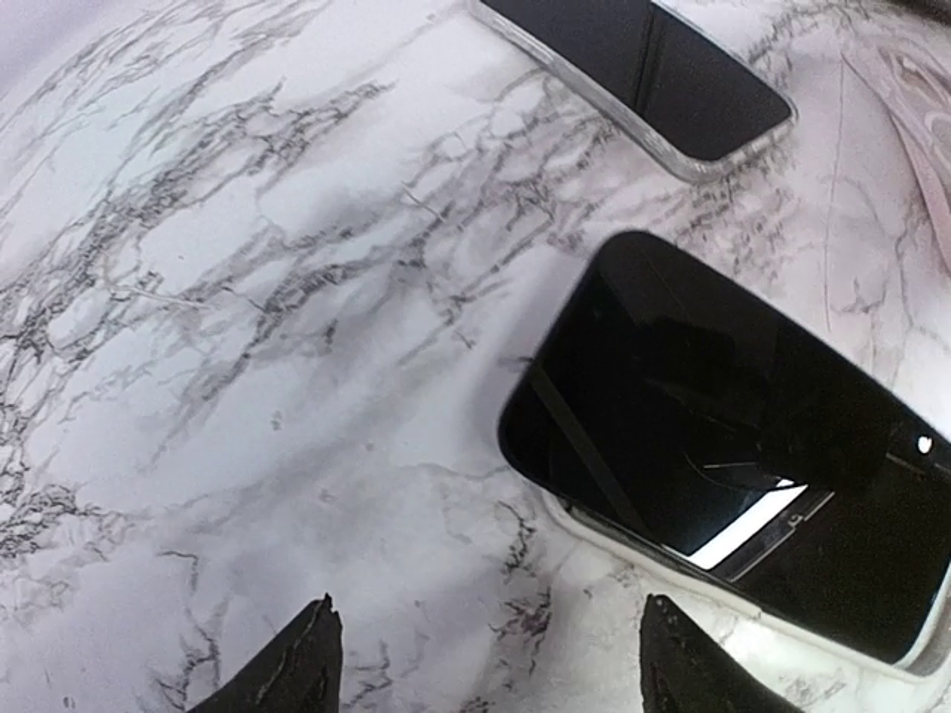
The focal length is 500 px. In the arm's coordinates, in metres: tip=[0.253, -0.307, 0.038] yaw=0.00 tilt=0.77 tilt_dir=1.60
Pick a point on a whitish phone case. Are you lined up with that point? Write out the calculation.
Whitish phone case: pixel (699, 171)
Where the gripper would land, going straight down: (494, 607)
Gap right in the image ≈ 0.074 m
Gap up in the image ≈ 0.133 m
Image right, in the arm's axes = (cos(yaw), sin(yaw)) = (cos(0.00), sin(0.00)) = (1.000, 0.000)
Image up, in the arm's axes = (-sin(yaw), cos(yaw)) = (0.000, 1.000)
Move = gap right × image right + gap up × image up = 0.074 × (1.000, 0.000) + 0.133 × (0.000, 1.000) = (0.074, 0.133) m
Goal = tip + move = (0.253, -0.307) + (0.074, 0.133) = (0.327, -0.174) m
Length of the move = √(0.074² + 0.133²) = 0.152 m
Lined up (within 0.02 m)? 0.152 ≥ 0.02, so no
